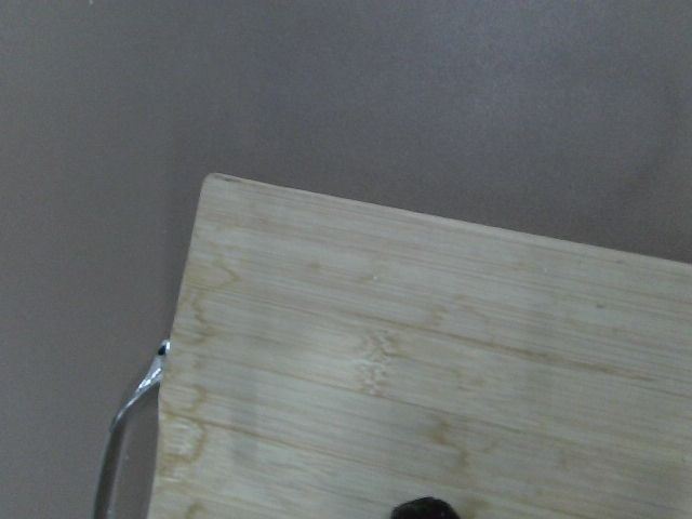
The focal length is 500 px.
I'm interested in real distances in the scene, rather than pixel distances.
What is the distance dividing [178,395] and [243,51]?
0.14m

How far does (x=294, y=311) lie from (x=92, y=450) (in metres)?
0.11

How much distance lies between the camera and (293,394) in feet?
0.61

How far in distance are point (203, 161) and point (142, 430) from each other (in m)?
0.11

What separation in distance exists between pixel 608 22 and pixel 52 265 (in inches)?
9.53

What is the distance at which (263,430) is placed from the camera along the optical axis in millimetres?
187

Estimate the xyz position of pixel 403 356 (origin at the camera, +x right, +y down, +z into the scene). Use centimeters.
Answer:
(2.1, 3.6, 18.3)

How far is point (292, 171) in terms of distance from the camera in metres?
0.20

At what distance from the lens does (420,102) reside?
0.19 m

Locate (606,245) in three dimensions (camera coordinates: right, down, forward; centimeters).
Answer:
(9.6, -0.4, 18.6)

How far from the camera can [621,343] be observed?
0.579 feet

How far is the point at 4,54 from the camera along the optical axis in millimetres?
208

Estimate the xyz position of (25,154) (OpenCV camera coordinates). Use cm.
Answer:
(-13.5, -4.3, 20.8)

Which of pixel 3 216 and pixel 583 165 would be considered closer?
pixel 583 165

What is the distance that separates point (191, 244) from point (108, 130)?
0.201 ft

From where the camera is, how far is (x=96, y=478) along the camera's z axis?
8.17 inches

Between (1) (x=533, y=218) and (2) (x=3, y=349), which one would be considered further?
(2) (x=3, y=349)

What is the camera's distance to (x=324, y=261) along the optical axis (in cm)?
18.7

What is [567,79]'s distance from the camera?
7.43 inches

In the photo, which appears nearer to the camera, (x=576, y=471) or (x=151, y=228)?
(x=576, y=471)

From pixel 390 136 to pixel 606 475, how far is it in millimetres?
145
